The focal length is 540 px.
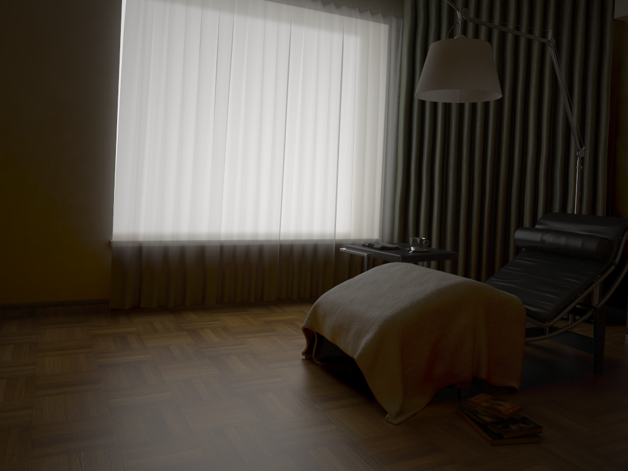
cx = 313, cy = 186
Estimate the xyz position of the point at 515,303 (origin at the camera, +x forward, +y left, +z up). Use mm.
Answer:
(2533, -942, -548)

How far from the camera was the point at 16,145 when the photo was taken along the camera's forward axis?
331cm

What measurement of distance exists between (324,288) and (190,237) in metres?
1.13

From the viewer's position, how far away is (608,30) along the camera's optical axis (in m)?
3.87

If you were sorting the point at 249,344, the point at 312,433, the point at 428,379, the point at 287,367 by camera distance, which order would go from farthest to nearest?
the point at 249,344, the point at 287,367, the point at 428,379, the point at 312,433

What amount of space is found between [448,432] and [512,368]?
0.59 m

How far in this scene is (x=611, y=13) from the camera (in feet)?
12.7

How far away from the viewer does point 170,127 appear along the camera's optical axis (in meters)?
3.64

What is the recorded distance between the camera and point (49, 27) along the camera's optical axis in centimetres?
337

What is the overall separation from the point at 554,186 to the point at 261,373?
2631 mm

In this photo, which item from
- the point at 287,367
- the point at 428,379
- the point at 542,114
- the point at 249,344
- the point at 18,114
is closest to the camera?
the point at 428,379

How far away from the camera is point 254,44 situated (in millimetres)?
3881

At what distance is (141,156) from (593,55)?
10.7 feet

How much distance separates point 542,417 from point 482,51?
5.59 feet

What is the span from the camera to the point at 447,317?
2.34 m

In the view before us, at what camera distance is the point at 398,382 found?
2.19 meters

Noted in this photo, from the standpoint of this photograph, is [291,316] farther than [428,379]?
Yes

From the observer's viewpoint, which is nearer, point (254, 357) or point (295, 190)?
point (254, 357)

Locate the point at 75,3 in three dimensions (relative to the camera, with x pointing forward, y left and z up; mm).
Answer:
(3430, 1509, 1157)

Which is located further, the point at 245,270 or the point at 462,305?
the point at 245,270

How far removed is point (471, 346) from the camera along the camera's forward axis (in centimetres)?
237

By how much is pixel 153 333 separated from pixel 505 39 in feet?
10.7

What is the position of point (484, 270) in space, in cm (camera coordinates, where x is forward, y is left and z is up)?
(415, -130, -64)
